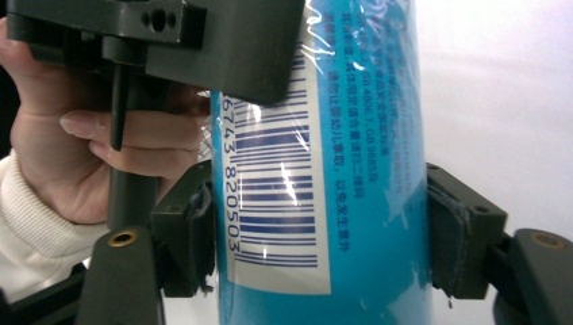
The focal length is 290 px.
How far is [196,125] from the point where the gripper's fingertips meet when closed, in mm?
84

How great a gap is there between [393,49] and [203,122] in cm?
12.6

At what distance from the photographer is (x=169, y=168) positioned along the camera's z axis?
0.16 meters

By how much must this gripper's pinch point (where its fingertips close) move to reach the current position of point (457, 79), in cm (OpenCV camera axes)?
(12.7, -7.2, 11.8)

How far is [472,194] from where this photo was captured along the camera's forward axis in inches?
3.00

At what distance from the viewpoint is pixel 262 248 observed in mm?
68

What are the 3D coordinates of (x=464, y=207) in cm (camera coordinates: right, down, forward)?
(4.3, 1.1, 7.0)

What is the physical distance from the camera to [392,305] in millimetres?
67

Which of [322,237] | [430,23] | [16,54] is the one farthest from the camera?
[430,23]

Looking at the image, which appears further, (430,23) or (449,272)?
(430,23)

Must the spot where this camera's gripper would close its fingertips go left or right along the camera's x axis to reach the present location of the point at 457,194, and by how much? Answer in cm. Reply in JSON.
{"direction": "right", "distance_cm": 3.5}

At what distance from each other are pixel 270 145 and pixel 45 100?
0.416ft

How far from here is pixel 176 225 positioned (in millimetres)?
69

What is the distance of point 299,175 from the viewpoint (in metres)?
0.07

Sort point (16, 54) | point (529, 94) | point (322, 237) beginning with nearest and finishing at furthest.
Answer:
point (322, 237) < point (16, 54) < point (529, 94)

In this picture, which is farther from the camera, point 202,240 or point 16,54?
point 16,54

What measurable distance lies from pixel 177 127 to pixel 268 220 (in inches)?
4.29

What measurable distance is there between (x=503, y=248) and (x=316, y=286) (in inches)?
1.83

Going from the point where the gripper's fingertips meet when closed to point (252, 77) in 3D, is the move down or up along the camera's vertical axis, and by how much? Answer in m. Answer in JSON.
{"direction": "up", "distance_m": 0.029}

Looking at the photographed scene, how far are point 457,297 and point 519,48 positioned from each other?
0.23 meters

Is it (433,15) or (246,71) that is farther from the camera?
(433,15)

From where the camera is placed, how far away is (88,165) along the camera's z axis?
0.17 m

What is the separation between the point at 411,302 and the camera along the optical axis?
0.07m

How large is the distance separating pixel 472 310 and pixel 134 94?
7.81 inches

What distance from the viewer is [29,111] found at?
0.14 meters

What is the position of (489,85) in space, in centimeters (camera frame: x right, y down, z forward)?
(14.9, -5.5, 21.3)

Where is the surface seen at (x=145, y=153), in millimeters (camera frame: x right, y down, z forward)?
(-74, -4, 153)
